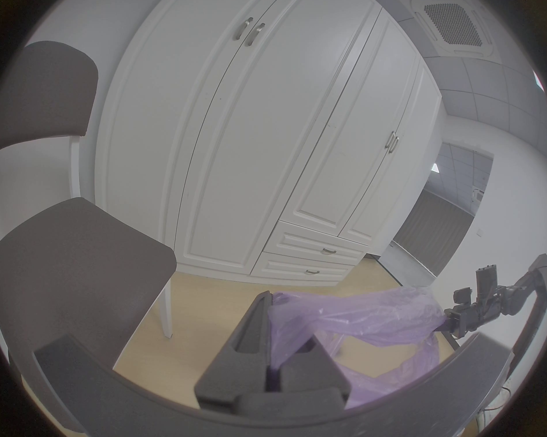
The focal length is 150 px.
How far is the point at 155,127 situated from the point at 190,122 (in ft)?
0.407

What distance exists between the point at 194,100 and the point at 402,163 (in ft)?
3.560

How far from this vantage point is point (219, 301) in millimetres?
648

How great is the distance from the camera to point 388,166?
2.238ft

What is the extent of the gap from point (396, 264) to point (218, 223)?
3.327 meters

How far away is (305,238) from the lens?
0.752 meters

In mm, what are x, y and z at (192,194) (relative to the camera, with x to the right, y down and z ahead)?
(-297, -89, 502)

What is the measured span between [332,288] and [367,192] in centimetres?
81.1

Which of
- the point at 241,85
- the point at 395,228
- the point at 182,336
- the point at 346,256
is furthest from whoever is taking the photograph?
the point at 395,228

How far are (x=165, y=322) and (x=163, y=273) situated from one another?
0.920ft

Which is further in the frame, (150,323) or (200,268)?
(200,268)

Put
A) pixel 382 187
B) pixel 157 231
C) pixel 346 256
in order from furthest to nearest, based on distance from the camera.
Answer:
pixel 346 256, pixel 382 187, pixel 157 231

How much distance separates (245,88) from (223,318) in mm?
899

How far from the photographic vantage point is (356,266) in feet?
5.533

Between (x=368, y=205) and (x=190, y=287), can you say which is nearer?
(x=190, y=287)

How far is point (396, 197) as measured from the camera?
0.827 meters

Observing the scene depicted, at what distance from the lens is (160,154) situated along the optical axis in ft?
1.325

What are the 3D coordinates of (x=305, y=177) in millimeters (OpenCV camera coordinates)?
(129, -168, 591)

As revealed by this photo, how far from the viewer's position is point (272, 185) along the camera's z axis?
57.3 cm

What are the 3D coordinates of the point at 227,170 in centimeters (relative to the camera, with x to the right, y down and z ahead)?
(-16.0, -16.8, 50.0)

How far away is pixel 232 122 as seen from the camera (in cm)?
42.5

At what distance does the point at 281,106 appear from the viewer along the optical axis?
0.435 meters

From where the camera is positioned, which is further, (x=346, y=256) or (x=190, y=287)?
(x=346, y=256)
